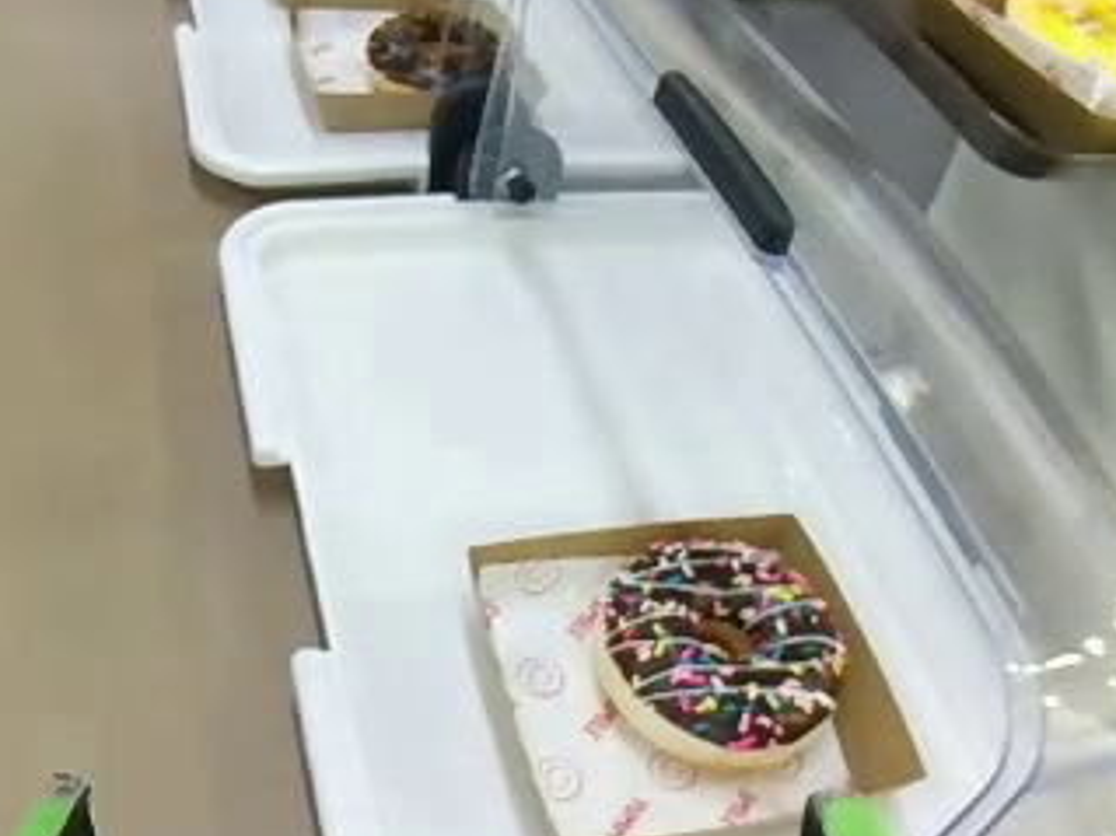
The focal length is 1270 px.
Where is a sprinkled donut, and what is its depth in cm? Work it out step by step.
Position in the image: (718, 662)
Edge pixels: (633, 564), (806, 737)
Span in pixels = √((806 - 633)² + (737 - 564)²) = 245 px
Physical span ≈ 9.0 cm
Distance from the camera = focal length × physical span / span in pixels = 1270 × 9.0 / 245 = 46.7 cm
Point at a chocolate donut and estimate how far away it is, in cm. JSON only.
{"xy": [418, 50], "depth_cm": 76.4}
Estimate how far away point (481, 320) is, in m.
0.612
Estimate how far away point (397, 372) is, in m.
0.581
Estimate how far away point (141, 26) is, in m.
0.825
